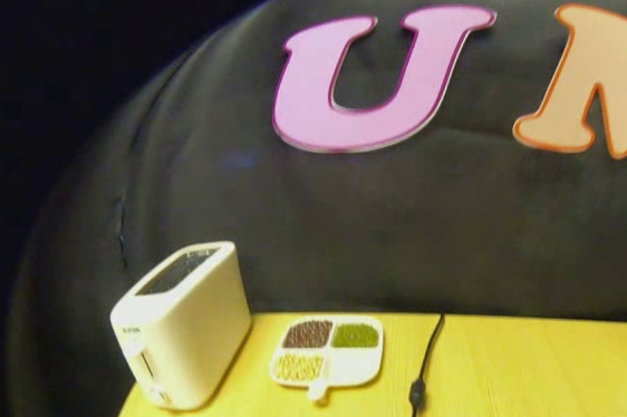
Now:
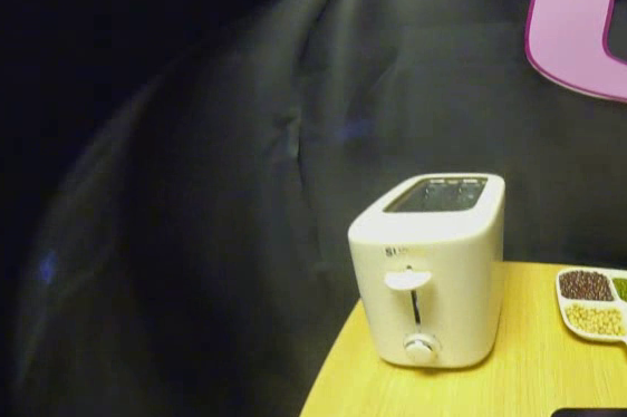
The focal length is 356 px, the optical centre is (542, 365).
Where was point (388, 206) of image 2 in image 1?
[142, 288]
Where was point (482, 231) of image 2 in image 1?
[170, 309]
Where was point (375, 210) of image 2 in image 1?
[131, 293]
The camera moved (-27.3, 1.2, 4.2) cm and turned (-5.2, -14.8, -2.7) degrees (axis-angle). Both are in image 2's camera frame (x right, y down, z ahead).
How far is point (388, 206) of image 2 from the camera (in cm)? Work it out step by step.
Same point in image 1: (142, 288)
Lens distortion: too large to triangulate
Estimated depth ≈ 26.1 cm
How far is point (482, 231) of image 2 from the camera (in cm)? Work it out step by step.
Same point in image 1: (170, 309)
Lens distortion: too large to triangulate
Estimated depth ≈ 24.6 cm
